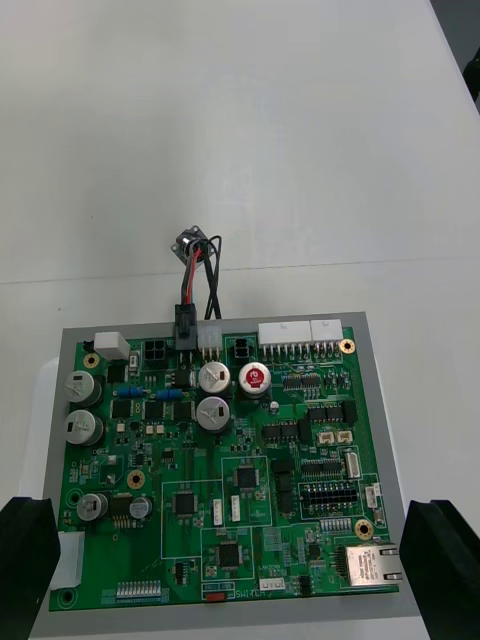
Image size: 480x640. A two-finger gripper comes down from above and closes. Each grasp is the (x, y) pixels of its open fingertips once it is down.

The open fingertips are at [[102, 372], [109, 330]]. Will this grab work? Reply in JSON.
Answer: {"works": true}

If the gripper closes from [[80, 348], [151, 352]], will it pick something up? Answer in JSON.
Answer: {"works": true}

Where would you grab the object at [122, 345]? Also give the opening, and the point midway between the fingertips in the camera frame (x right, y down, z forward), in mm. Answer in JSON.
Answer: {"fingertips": [[86, 348], [145, 354]], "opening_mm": 37, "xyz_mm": [-72, 18, 239]}

